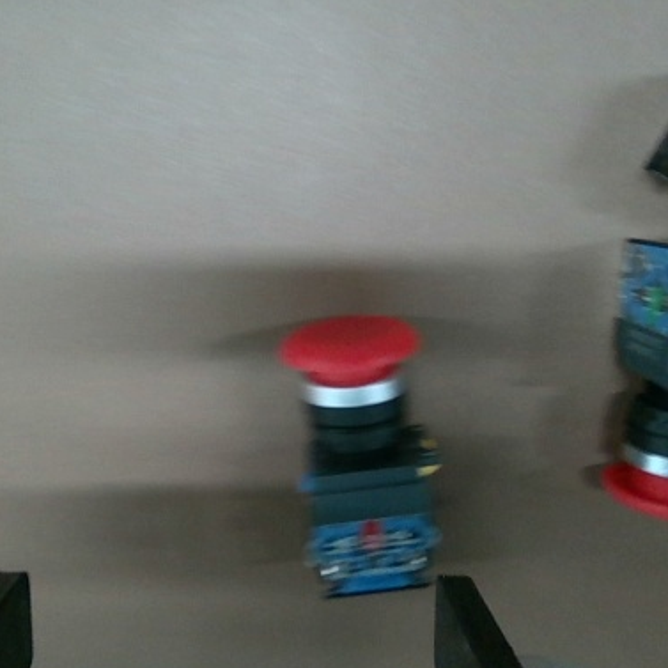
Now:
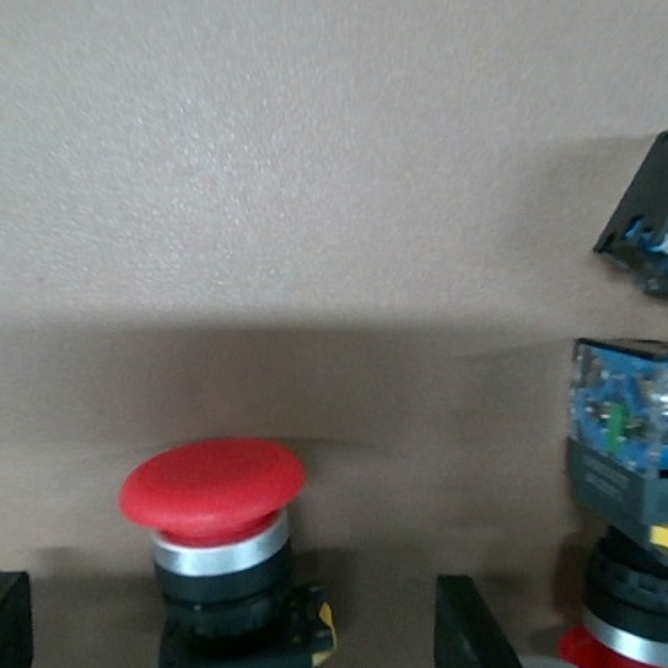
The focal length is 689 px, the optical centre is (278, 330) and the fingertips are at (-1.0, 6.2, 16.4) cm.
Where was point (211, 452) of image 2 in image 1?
[347, 322]
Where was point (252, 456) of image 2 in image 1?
[379, 323]
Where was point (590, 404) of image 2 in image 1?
[636, 290]
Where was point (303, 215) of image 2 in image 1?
[412, 143]
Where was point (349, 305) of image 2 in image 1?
[448, 214]
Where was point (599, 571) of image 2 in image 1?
[636, 414]
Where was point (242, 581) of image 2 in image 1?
[374, 412]
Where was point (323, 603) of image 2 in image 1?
[425, 437]
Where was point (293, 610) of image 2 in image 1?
[405, 439]
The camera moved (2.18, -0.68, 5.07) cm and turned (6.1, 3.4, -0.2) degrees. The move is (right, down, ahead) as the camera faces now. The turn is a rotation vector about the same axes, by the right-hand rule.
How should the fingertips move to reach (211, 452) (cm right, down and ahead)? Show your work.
Same point in image 1: (347, 322)
Lens distortion: small
Corrected for the turn = (347, 322) rotated by (-6.1, -3.4, 0.2) degrees = (306, 396)
Shift in x = 306 - 211 = 95 px
Pixels from centre = 306 - 278 = 28 px
Depth = (focal length * move right - pixels from centre * move ahead) / shift = (689 * 2.18 - 28 * 5.07) / 95 = (1502.02 - 141.96) / 95 = 1360.06 / 95 = 14.3 cm
Right of the camera = (x - centre x) * depth / focal length = (211 - 278) * 14.3 / 689 = -1.4 cm
Down from the camera = (y - centre y) * depth / focal length = (452 - 330) * 14.3 / 689 = 2.5 cm
From the fingertips = (right, down, depth) - fingertips = (-1.4, 2.5, 14.3) - (-1.0, 6.2, 16.4) = (-0.4, -3.7, -2.1) cm
Between the fingers? no
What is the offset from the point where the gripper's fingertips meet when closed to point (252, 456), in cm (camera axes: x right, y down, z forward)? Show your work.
Same point in image 1: (379, 323)
Lens distortion: small
Corrected for the turn = (379, 323) rotated by (-6.1, -3.4, 0.2) degrees = (338, 397)
Shift in x = 338 - 252 = 86 px
Pixels from centre = 338 - 278 = 60 px
Depth = (focal length * move right - pixels from centre * move ahead) / shift = (689 * 2.18 - 60 * 5.07) / 86 = (1502.02 - 304.2) / 86 = 1197.82 / 86 = 13.9 cm
Right of the camera = (x - centre x) * depth / focal length = (252 - 278) * 13.9 / 689 = -0.5 cm
Down from the camera = (y - centre y) * depth / focal length = (456 - 330) * 13.9 / 689 = 2.5 cm
From the fingertips = (right, down, depth) - fingertips = (-0.5, 2.5, 13.9) - (-1.0, 6.2, 16.4) = (0.5, -3.7, -2.5) cm
Between the fingers? no
